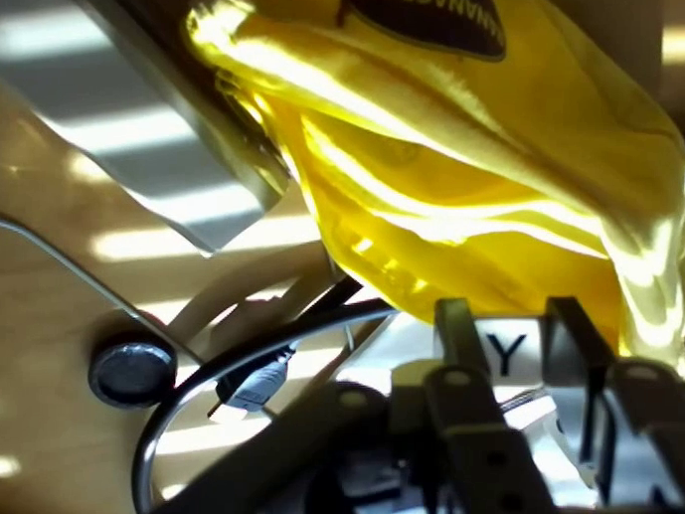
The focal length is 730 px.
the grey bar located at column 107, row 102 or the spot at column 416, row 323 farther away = the spot at column 416, row 323
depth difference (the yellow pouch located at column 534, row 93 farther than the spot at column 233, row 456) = 9.8 centimetres
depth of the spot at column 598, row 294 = 24.5 centimetres
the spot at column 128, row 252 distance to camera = 25.4 centimetres
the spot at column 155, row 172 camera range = 19.7 centimetres
